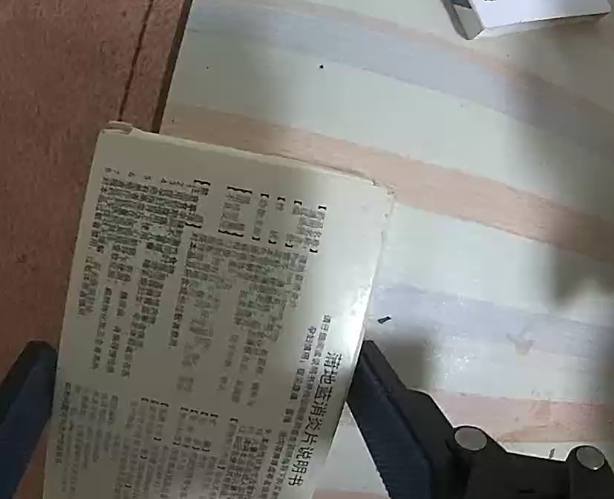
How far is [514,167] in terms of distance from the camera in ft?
0.519

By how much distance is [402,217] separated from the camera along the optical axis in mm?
152

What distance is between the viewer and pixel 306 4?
14.4cm

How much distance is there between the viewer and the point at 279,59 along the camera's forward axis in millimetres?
143

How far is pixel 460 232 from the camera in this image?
0.510 feet

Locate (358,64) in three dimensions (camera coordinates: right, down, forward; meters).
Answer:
(0.019, -0.062, 0.147)

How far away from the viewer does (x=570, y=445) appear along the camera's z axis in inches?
6.70

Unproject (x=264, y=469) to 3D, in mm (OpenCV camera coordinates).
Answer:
(-8, 55, 105)

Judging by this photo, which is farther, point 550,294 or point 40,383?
point 550,294

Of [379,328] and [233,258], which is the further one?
[379,328]

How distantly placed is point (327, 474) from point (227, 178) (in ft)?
0.374

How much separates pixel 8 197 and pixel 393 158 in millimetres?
133

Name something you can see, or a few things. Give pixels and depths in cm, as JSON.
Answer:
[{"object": "cream medicine box", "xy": [219, 357], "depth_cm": 10.3}]

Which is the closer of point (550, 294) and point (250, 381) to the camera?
point (250, 381)

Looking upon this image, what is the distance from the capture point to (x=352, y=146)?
5.83 inches

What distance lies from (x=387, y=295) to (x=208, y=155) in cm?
8.0

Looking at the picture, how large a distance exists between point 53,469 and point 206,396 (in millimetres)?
49

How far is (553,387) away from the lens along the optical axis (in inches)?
6.53
